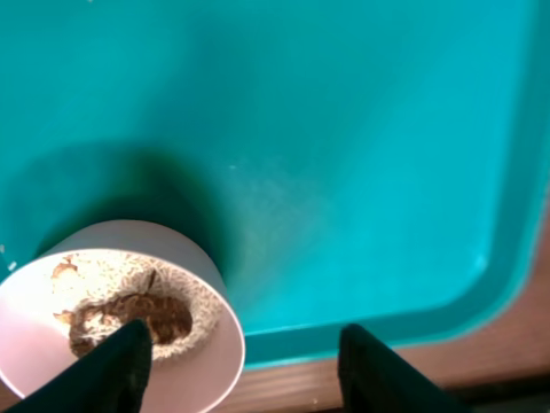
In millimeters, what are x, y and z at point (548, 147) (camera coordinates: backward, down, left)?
(-185, -28, -129)

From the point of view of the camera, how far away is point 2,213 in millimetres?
179

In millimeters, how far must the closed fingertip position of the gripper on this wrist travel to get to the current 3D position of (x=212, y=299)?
108

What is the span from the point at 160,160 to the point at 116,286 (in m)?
0.071

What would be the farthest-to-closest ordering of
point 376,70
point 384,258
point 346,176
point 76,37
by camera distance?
point 384,258 > point 346,176 > point 376,70 > point 76,37

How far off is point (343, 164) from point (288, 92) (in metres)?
0.046

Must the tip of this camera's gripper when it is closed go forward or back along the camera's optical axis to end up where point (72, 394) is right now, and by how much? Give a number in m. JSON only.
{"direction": "back", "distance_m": 0.039}

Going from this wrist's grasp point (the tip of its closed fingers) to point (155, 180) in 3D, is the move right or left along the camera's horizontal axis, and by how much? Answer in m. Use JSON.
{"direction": "left", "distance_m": 0.051}

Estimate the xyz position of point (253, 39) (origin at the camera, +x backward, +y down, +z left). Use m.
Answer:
(-0.157, -0.071, 0.009)

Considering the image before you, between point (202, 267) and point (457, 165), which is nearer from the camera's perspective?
point (202, 267)

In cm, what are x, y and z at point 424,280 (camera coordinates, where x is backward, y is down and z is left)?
(-23.2, 4.5, -9.0)

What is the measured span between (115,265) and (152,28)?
0.372 feet

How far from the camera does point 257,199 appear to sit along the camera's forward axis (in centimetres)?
19.2

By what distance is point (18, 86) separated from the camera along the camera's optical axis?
0.154 meters

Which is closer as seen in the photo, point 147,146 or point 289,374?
point 147,146

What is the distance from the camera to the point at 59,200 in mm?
180

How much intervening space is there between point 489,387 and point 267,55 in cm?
28.6

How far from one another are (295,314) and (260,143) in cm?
11.3

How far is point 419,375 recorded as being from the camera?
0.224 ft

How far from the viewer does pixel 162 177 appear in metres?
0.181

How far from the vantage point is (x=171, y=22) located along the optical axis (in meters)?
0.150

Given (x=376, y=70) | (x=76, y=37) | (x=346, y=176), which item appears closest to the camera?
(x=76, y=37)

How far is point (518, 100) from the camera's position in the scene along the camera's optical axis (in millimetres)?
184

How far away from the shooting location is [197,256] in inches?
7.19

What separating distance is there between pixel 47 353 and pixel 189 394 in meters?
0.078

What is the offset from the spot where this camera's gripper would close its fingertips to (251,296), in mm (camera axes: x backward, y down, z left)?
(-127, 20, 6)

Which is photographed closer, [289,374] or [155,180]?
[155,180]
